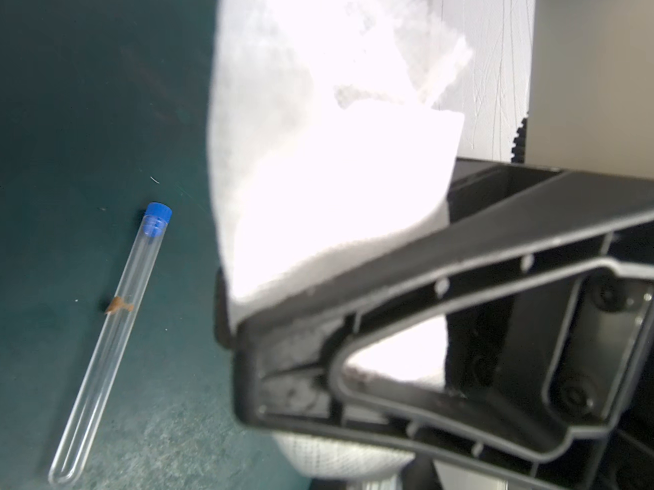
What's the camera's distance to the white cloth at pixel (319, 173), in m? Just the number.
0.053
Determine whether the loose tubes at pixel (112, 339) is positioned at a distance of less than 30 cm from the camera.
yes
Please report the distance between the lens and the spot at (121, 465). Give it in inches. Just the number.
8.3
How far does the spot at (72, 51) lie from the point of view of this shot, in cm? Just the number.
24.7
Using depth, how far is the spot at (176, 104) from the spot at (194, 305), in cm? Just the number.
15.6
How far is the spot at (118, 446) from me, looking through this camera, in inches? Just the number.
8.3
